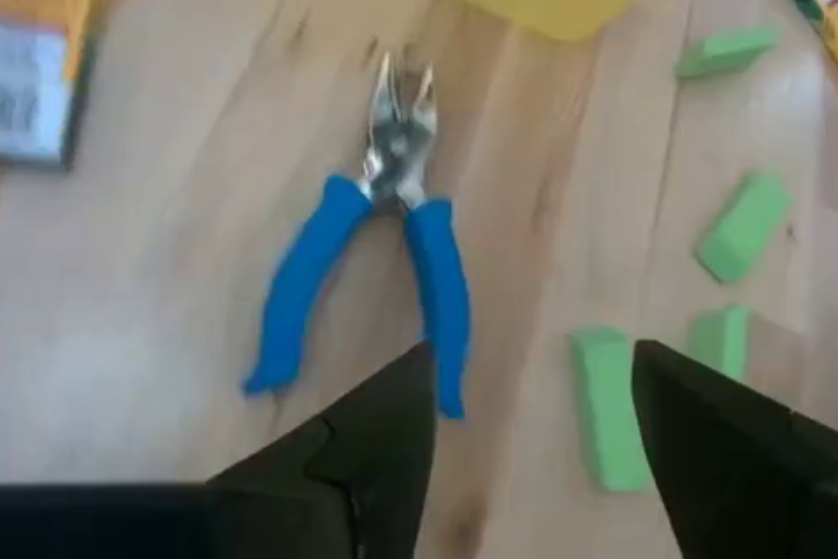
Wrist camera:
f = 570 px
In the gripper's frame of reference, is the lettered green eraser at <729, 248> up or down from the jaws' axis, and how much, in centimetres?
Down by 2.5 centimetres.

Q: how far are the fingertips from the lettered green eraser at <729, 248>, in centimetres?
17.3 centimetres.

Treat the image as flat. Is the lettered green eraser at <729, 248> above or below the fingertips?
Above.

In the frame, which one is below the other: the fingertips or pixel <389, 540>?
Pixel <389, 540>.

